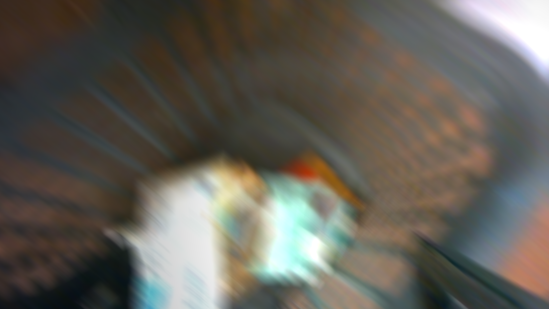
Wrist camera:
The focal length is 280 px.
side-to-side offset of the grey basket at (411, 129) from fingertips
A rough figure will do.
Right 0.14 m.
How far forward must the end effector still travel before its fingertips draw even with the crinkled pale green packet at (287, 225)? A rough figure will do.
0.19 m.
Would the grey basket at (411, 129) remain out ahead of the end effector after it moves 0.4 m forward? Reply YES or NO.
NO.
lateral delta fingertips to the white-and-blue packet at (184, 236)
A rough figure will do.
Left 0.11 m.
